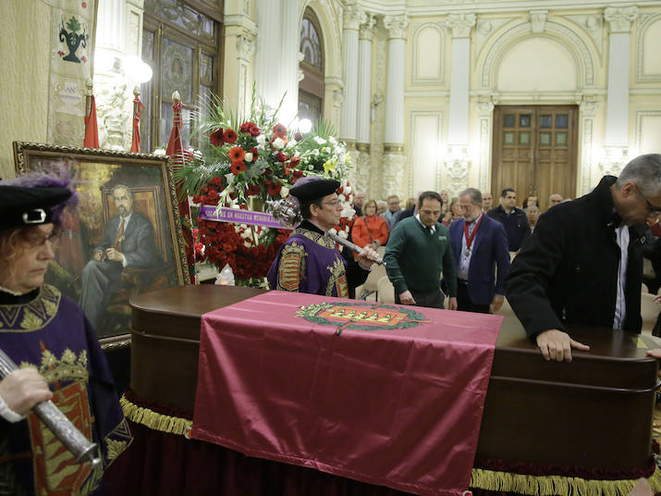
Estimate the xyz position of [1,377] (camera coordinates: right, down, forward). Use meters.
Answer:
(-0.73, 0.29, 1.31)

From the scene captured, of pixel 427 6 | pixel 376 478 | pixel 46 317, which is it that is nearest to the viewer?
pixel 46 317

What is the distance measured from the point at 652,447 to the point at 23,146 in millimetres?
2671

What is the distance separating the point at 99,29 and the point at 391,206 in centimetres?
640

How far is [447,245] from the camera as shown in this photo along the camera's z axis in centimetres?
458

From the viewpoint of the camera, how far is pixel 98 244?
9.11ft

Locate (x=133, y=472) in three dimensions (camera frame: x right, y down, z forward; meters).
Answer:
(-0.82, 0.94, 2.43)

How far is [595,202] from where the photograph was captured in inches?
89.4

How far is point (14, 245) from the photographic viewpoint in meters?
1.42

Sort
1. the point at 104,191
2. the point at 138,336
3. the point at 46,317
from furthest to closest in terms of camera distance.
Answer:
the point at 104,191 → the point at 138,336 → the point at 46,317

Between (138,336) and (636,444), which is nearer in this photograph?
(636,444)

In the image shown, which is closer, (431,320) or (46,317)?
(46,317)

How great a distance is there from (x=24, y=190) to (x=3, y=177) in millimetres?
1230

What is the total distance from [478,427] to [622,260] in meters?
1.09

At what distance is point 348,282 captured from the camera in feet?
10.4

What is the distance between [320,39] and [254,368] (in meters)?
11.3

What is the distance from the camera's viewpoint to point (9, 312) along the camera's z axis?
1.46 meters

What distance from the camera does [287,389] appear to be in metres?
2.06

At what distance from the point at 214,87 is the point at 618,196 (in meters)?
7.30

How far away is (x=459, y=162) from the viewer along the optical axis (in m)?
13.8

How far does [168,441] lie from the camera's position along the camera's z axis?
2316 mm

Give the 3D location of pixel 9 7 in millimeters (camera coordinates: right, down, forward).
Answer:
(-1333, -1000, 2453)

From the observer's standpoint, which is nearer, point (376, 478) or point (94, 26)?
point (376, 478)
